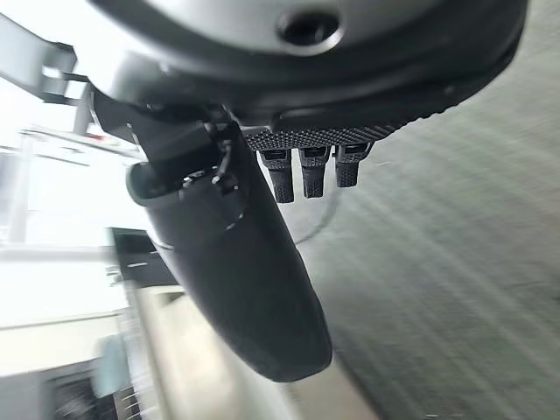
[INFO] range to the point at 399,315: 603 mm.
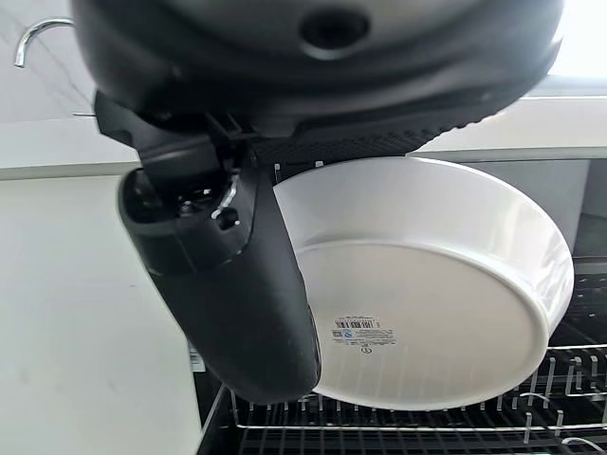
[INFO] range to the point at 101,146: 239 mm.
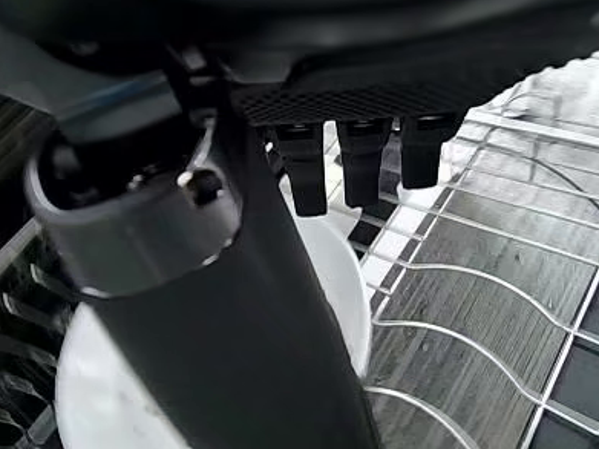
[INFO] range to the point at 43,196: 59 mm.
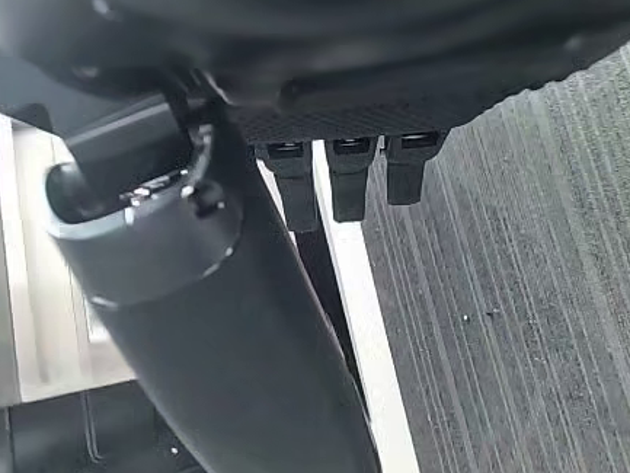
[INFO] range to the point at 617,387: 534 mm.
